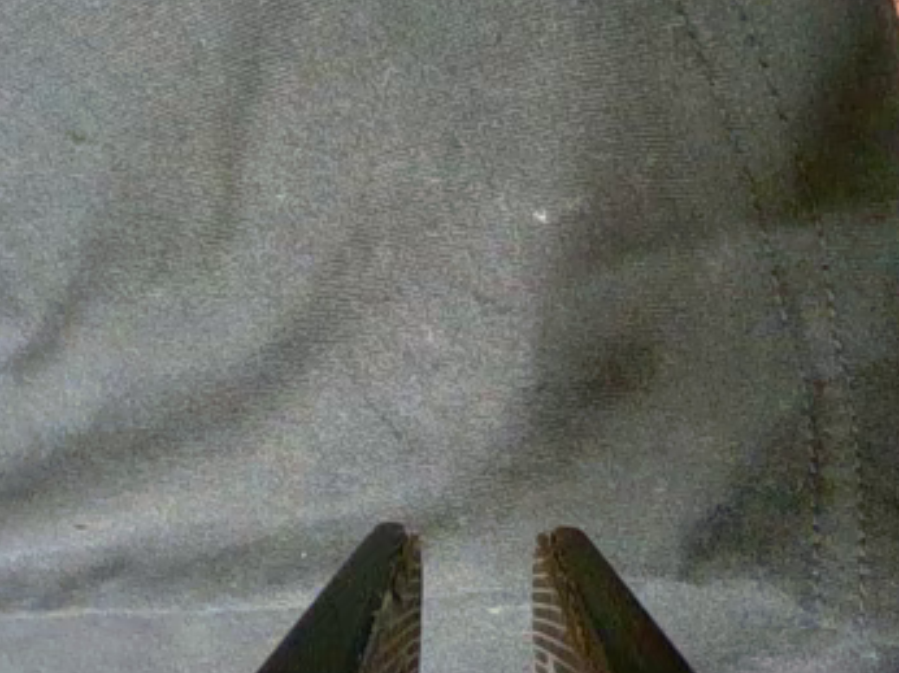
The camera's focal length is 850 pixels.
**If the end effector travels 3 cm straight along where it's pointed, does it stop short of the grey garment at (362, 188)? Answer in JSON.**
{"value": true}

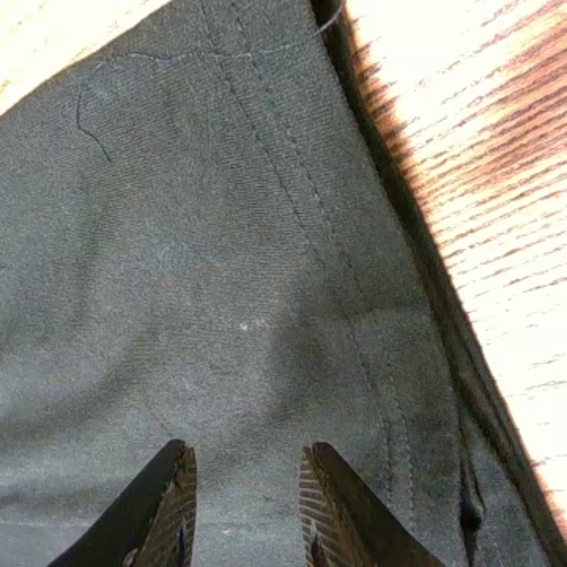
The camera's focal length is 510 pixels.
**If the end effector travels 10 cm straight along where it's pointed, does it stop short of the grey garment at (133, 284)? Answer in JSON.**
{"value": false}

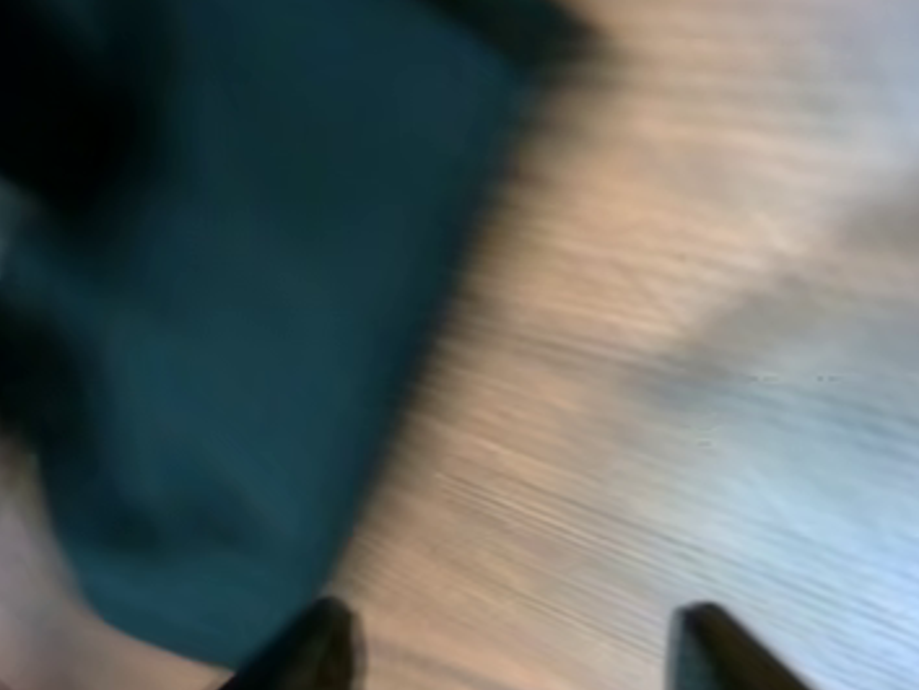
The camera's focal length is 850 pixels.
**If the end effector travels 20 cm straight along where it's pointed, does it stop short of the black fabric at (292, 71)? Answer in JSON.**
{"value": false}

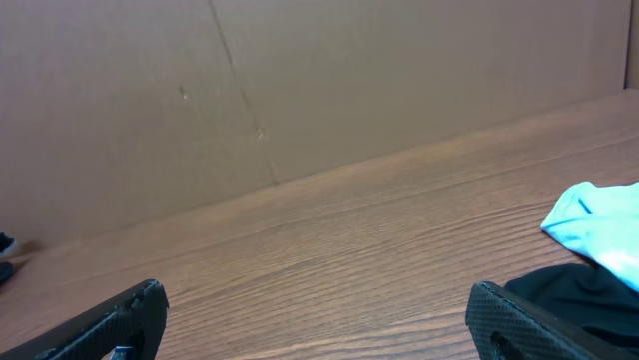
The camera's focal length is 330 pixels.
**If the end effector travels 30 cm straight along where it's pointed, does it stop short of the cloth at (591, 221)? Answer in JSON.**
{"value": false}

